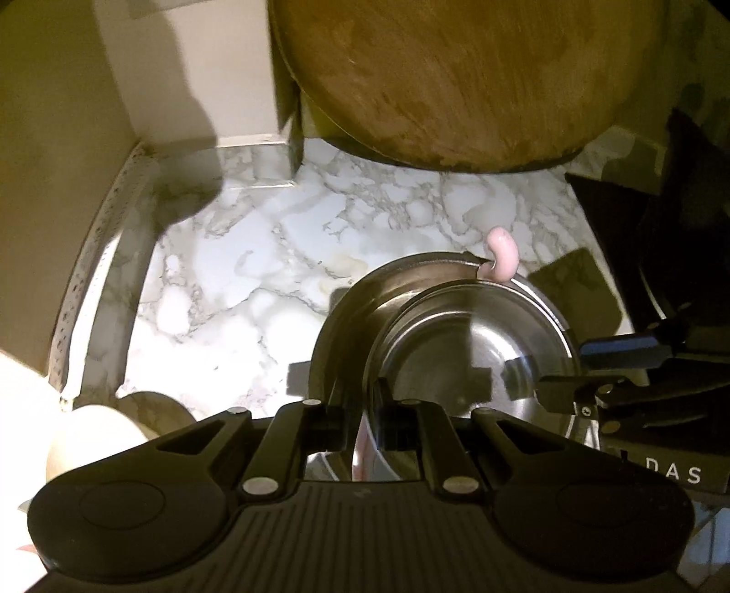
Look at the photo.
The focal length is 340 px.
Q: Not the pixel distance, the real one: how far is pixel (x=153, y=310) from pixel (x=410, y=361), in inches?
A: approximately 8.7 inches
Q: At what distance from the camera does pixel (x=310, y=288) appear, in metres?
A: approximately 0.276 metres
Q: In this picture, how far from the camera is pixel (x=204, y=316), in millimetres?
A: approximately 258 millimetres
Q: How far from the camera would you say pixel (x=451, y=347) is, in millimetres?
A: approximately 182 millimetres
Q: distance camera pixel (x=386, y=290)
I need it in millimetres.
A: approximately 202 millimetres
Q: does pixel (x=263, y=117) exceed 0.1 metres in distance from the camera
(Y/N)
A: Y
